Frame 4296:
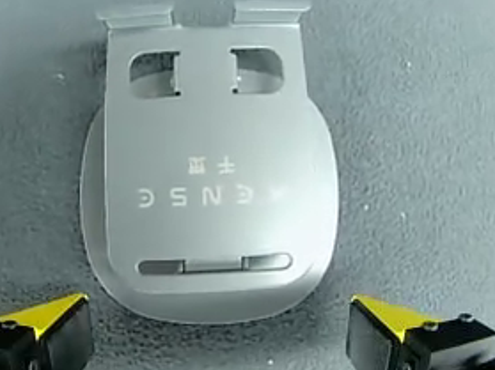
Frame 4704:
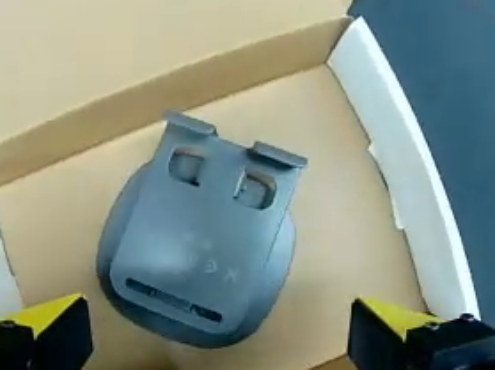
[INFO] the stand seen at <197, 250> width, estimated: 0.082 m
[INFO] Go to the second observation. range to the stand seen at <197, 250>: 0.143 m
